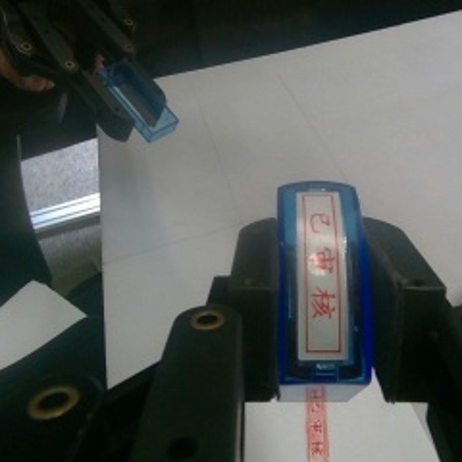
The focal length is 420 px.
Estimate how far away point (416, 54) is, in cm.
46.4
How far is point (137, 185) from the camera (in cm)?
36.0
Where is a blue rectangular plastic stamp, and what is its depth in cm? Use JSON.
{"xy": [324, 310], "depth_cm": 8.8}
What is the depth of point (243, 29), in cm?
118.2
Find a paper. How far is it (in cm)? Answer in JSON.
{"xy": [35, 314], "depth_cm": 30.4}
